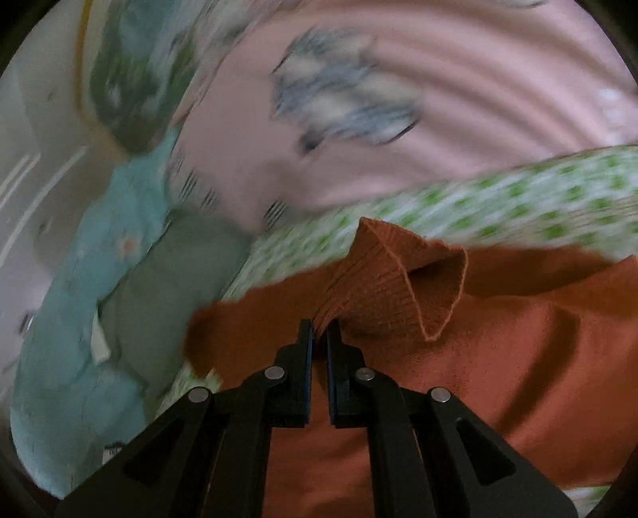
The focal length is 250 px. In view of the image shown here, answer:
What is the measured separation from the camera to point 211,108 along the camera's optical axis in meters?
0.383

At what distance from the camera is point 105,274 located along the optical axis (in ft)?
1.745

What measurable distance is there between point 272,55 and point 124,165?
2.492 ft

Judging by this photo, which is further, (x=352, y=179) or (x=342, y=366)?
(x=352, y=179)

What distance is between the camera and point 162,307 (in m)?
0.540

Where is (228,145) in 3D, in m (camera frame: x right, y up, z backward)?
(-0.171, 0.229, -0.416)

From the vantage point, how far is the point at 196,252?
61.6cm

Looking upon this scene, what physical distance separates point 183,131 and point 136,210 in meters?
0.313

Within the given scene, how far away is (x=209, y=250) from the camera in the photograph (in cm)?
62.4

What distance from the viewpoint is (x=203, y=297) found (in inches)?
23.52

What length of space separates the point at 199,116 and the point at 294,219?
0.322 metres

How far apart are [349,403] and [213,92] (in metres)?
0.517

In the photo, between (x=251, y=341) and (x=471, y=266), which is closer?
(x=471, y=266)

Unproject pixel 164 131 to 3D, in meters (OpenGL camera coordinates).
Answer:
(-0.644, 0.559, -0.786)

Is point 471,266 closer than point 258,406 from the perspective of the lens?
No

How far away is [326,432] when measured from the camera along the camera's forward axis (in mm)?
230

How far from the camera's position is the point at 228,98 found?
13.49 inches

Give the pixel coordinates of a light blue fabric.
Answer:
[80, 302]
